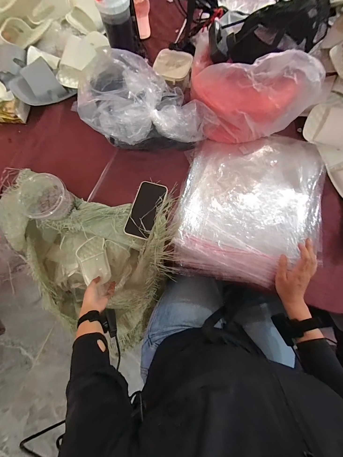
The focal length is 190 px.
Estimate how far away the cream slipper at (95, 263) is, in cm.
64.7
